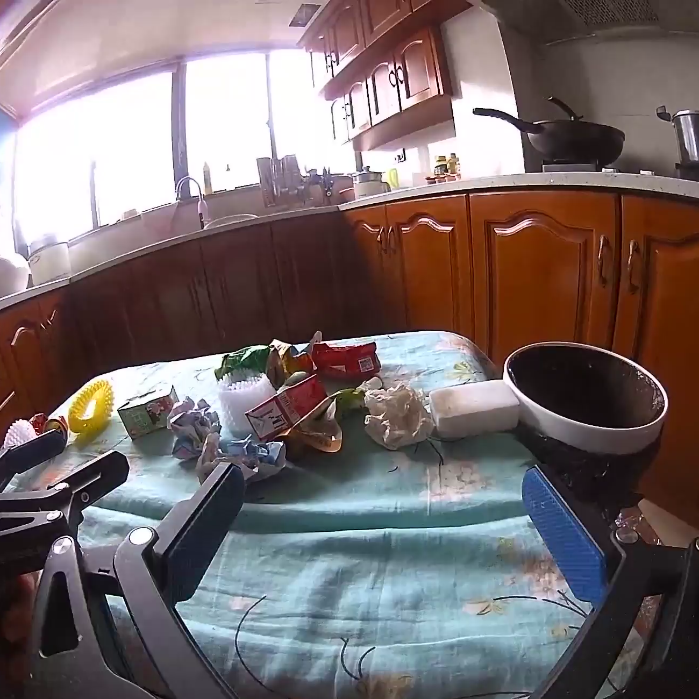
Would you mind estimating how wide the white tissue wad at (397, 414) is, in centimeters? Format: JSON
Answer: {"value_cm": 5.7}
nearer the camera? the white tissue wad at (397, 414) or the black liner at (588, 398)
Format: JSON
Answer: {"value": "white tissue wad"}
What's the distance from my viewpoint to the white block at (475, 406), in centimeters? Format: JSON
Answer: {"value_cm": 28.2}
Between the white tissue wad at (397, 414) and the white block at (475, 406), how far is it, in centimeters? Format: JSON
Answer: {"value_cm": 7.0}
